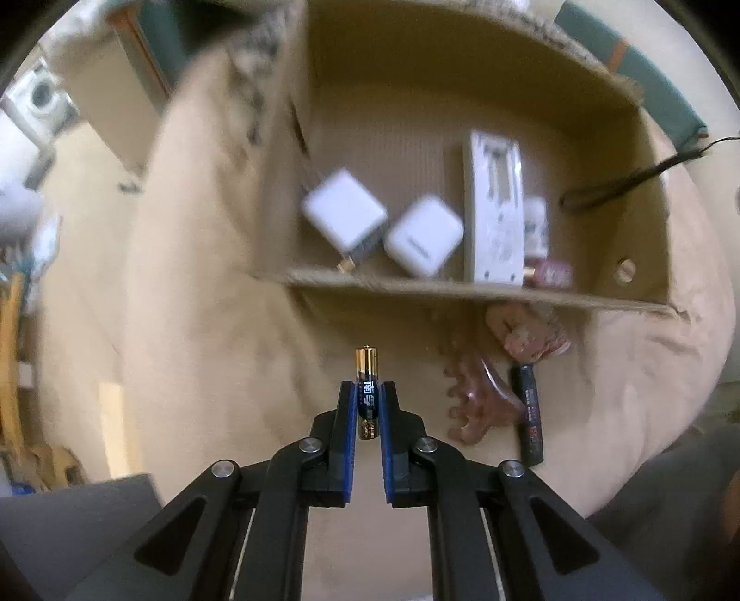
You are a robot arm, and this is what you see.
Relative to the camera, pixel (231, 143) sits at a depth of 8.2 inches.
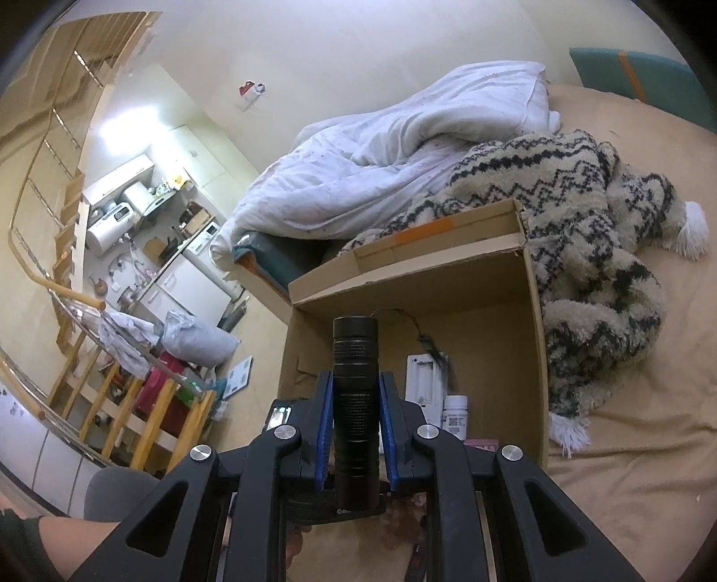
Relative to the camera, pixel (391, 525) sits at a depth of 8.9 inches.
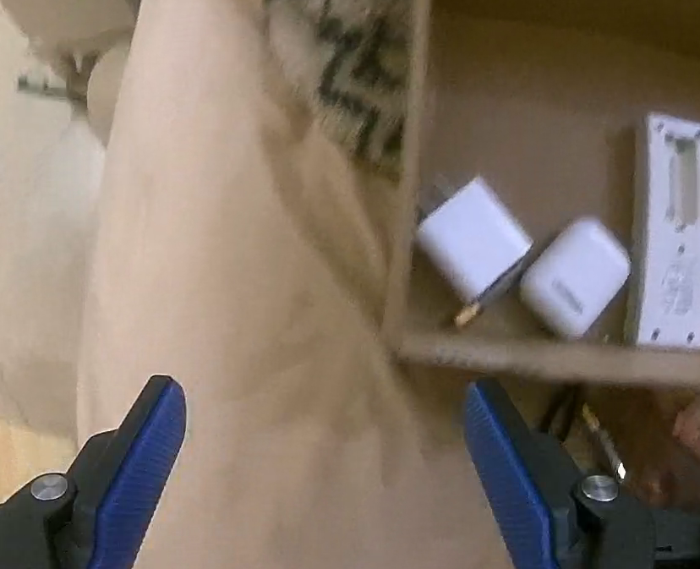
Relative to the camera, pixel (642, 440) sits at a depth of 8.8 inches.
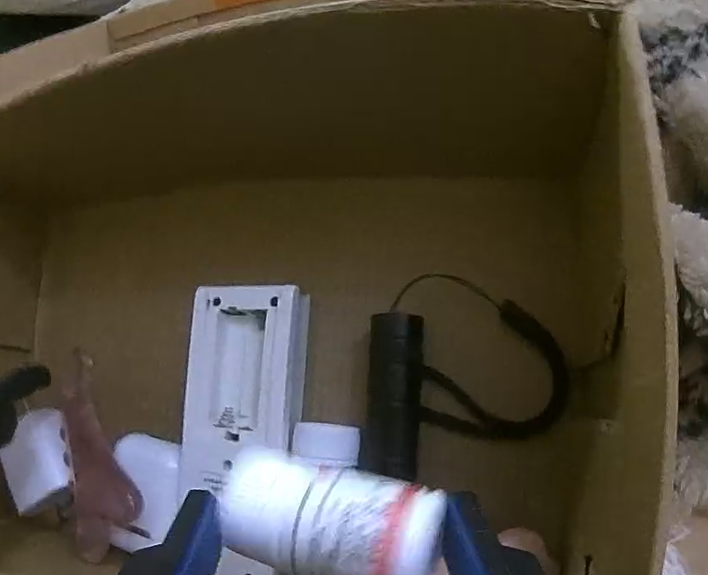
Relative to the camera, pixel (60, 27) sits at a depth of 20.3 inches.
